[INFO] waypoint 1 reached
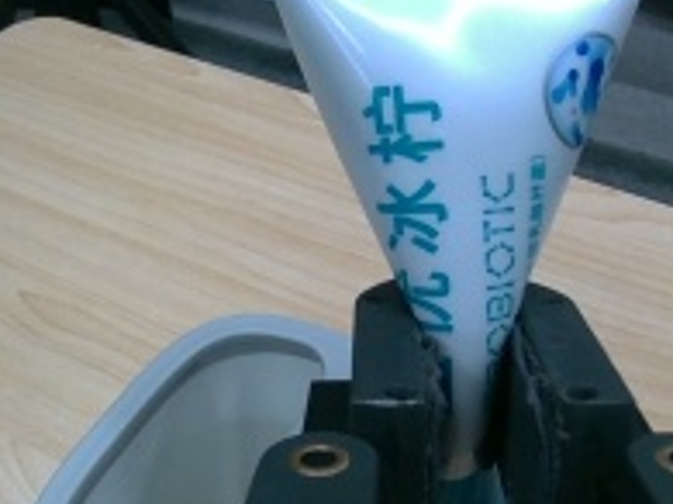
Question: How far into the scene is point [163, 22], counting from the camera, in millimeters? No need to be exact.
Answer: 1342

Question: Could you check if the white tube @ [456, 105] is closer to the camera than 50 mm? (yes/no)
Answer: No

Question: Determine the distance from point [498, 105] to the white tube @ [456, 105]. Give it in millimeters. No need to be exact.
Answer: 4

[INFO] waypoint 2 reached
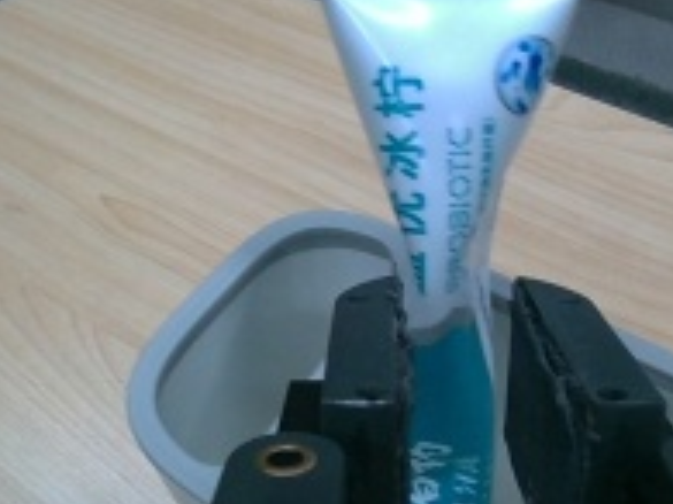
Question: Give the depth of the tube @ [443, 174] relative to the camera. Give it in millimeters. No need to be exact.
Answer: 106

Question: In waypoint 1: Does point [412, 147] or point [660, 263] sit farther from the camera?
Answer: point [660, 263]

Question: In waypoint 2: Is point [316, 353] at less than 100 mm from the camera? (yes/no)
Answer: No

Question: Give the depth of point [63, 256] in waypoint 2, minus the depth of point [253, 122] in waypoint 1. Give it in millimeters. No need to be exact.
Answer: -78

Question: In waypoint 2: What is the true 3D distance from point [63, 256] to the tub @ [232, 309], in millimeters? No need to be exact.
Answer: 172

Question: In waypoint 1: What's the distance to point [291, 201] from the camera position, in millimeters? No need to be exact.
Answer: 361

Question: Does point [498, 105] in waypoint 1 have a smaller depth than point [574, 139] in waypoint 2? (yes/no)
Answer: Yes

